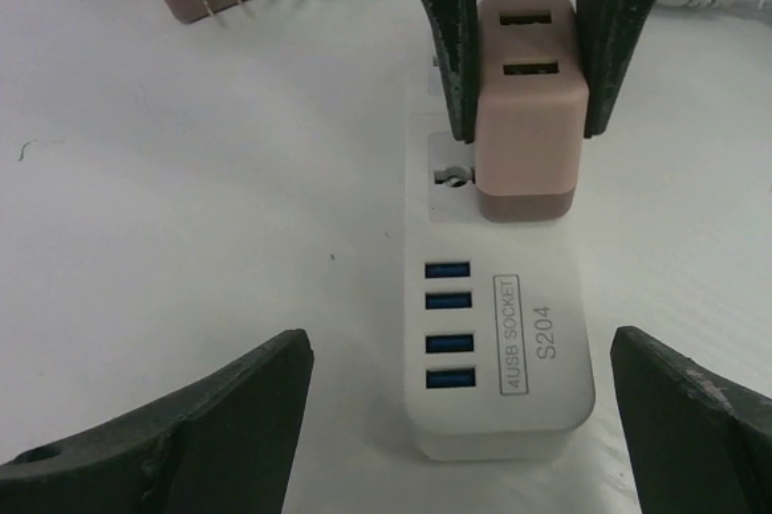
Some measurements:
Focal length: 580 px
Question: Need to know: does aligning with the plug require a leftward move of the jaws?
[a] No
[b] Yes
Answer: a

Question: What's the distance to the plug from the camera position?
[a] 252 millimetres
[b] 128 millimetres
Answer: b

